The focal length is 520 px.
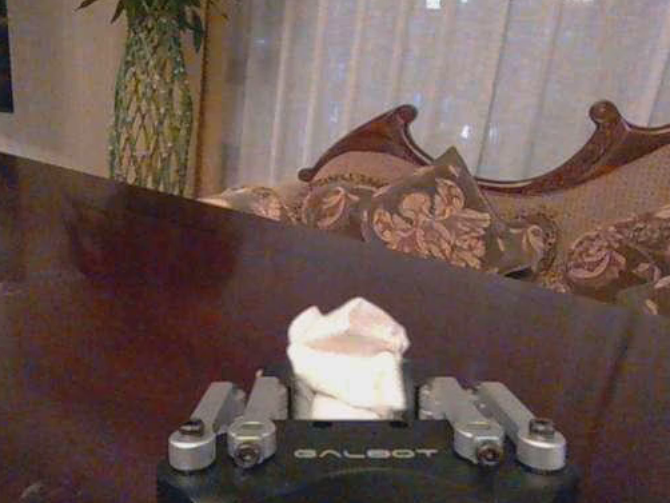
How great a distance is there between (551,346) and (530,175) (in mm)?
2002

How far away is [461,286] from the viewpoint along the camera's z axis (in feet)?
1.210

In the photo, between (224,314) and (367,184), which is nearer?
(224,314)

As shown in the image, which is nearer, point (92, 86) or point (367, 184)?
point (367, 184)

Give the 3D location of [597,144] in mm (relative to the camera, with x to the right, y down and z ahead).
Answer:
(742, -303, 1487)

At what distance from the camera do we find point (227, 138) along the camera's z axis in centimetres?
270.3

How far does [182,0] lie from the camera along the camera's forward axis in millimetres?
1859

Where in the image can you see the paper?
[349,355]

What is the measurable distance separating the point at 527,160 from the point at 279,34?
1285 millimetres

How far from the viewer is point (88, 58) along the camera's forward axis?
2587 millimetres

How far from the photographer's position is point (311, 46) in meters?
2.421

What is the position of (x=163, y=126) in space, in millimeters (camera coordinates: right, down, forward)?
(-640, -469, 1929)

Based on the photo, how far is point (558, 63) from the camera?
2.007m

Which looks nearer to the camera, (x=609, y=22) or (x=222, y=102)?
(x=609, y=22)

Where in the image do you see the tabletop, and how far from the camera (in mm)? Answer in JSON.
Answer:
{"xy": [62, 331], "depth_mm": 244}

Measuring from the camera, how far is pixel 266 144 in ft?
8.620

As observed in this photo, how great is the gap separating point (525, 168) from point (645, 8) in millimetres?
676

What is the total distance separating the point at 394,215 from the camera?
1.365 m

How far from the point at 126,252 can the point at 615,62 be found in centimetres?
208.5
